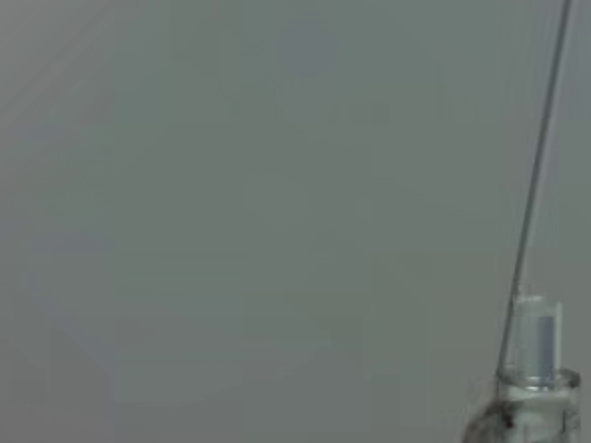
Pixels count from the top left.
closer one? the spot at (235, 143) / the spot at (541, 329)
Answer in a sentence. Of the spot at (235, 143) and the spot at (541, 329), the one in front from the camera's view is the spot at (235, 143).
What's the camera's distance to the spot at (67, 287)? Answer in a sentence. Judging by eye, the spot at (67, 287) is 31.1 cm from the camera.
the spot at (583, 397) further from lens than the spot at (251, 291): Yes.
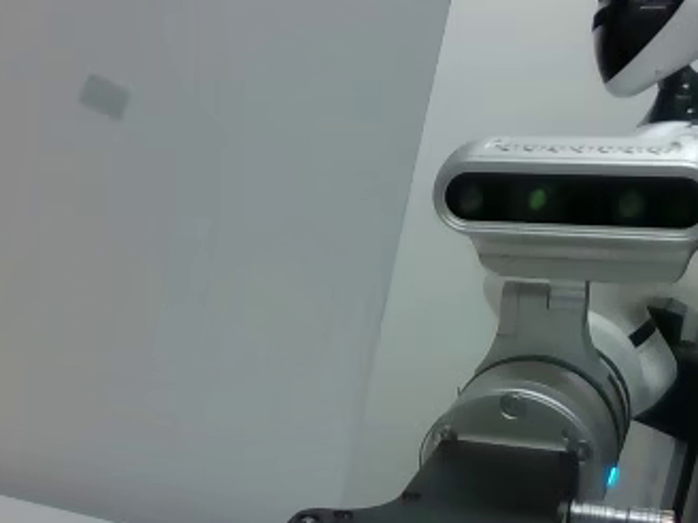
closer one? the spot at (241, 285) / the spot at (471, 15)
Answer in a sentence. Of the spot at (241, 285) and the spot at (471, 15), the one in front from the camera's view is the spot at (241, 285).
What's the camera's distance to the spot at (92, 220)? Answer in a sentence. Judging by eye, the spot at (92, 220) is 82.3 cm from the camera.
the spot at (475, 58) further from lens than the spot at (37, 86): Yes.
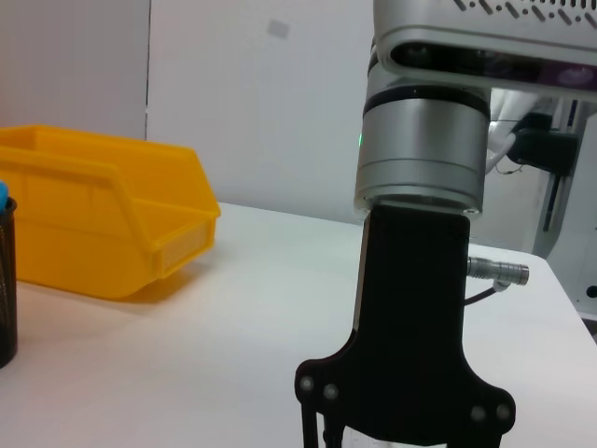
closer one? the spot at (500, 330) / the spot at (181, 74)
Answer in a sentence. Of the spot at (500, 330) and the spot at (181, 74), the one in front from the camera's view is the spot at (500, 330).
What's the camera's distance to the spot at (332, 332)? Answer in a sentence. Judging by eye, the spot at (332, 332) is 47.2 cm from the camera.
